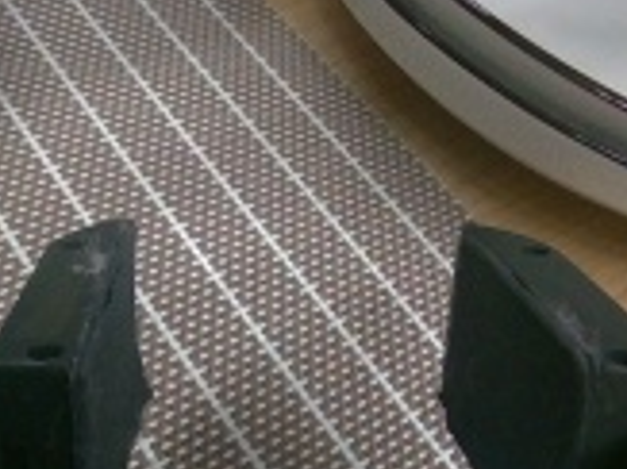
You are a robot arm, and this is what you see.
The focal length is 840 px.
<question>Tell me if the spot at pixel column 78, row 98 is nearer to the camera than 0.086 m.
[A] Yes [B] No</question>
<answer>B</answer>
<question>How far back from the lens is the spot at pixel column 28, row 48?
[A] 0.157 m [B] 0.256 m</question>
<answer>A</answer>
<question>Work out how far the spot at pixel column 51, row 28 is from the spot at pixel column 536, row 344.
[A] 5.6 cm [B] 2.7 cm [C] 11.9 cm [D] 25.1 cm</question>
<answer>C</answer>
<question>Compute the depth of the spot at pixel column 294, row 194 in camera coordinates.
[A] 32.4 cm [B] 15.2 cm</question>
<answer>B</answer>
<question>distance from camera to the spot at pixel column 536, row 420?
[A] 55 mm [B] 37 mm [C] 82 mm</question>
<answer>C</answer>
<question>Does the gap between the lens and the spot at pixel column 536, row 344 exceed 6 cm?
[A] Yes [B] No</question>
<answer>A</answer>
